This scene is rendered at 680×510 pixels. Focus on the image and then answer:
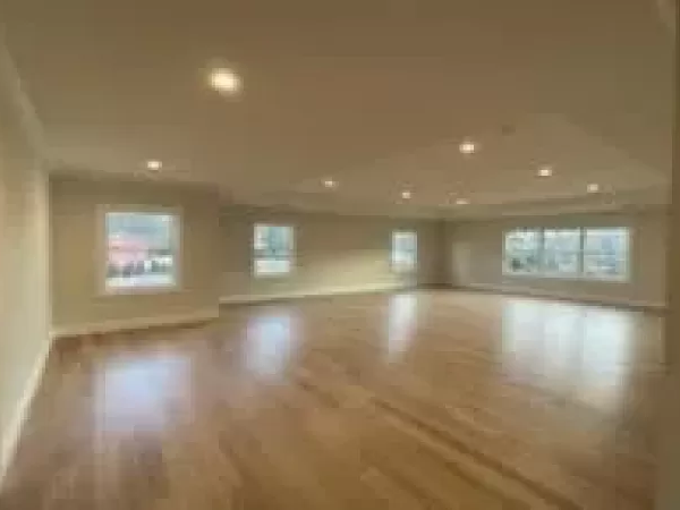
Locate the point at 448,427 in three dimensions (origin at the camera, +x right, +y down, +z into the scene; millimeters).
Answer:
(802, 1275, 3117)

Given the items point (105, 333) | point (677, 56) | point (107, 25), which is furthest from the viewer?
point (105, 333)

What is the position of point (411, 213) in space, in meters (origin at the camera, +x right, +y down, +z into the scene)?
(2.17, -1.24, 12.71)

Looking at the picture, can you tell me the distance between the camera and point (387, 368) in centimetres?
466

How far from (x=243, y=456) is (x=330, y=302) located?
735cm

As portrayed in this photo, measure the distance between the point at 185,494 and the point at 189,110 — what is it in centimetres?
285

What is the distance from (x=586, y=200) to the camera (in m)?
9.16

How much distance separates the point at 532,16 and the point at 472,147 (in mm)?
2863

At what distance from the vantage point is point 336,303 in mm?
9922

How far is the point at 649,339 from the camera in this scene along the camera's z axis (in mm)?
6035

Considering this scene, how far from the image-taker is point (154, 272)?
292 inches

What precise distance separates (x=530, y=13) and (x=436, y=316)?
6541 mm

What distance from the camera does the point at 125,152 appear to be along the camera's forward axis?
5.22m

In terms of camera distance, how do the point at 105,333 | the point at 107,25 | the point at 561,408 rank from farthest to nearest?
the point at 105,333 → the point at 561,408 → the point at 107,25

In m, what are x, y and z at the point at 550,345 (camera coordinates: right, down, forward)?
(2.89, 1.24, 5.72)

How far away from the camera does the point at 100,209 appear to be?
6698mm

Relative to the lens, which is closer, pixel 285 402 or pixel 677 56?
pixel 677 56

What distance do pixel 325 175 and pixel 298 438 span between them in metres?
4.60

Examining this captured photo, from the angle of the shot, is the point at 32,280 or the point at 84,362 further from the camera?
the point at 84,362

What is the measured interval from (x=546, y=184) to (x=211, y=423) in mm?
6825

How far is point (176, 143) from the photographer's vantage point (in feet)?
15.6

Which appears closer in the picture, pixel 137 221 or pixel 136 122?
pixel 136 122

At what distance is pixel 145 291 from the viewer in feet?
23.5
